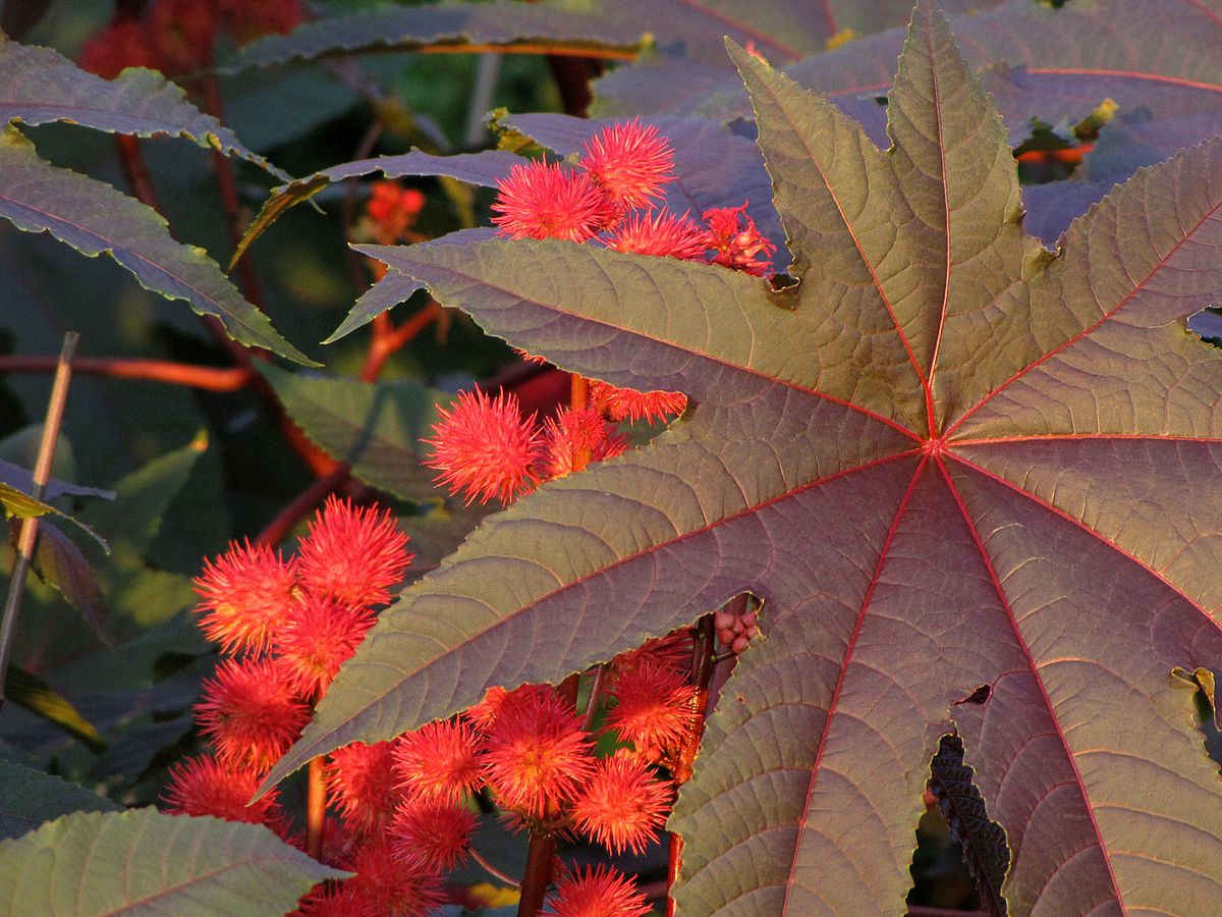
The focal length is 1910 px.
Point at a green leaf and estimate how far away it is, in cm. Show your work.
Position in the image: (386, 166)
Opposite edges: (246, 227), (518, 157)
Apparent span = sqrt((518 - 246)^2 + (227 - 157)^2) = 281 px
Actual span: about 8.2 cm
Depth = focal length * actual span / apparent span = 1910 * 8.2 / 281 = 55.7 cm
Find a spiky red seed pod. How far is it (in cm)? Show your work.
Position in the image: (537, 754)
Opposite edges: (523, 814), (550, 692)
Apparent span = sqrt((550 - 523)^2 + (814 - 692)^2) = 125 px
Actual span: about 3.1 cm
Depth = focal length * actual span / apparent span = 1910 * 3.1 / 125 = 47.4 cm
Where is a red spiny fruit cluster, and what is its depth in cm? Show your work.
Position in the image: (609, 220)
Opposite edges: (488, 499), (664, 140)
Apparent span = sqrt((664 - 488)^2 + (499 - 140)^2) = 400 px
Actual span: about 10.6 cm
Depth = focal length * actual span / apparent span = 1910 * 10.6 / 400 = 50.6 cm
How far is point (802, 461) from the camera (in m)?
0.493
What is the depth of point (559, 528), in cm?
46.6
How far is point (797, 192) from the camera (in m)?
0.504
